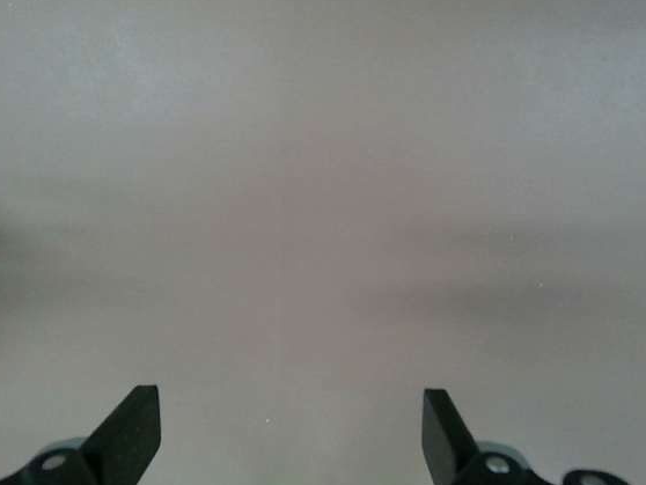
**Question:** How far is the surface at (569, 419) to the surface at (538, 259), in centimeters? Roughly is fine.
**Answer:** Around 25 cm.

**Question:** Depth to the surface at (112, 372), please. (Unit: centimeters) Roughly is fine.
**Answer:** It's roughly 63 cm from the lens.

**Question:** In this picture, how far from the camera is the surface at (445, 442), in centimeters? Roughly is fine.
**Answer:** Maybe 12 cm.

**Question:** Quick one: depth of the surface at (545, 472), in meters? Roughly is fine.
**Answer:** Depth: 0.67 m.

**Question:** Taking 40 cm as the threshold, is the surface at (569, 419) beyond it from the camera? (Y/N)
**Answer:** Y.

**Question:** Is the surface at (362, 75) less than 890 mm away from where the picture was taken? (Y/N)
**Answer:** Y.

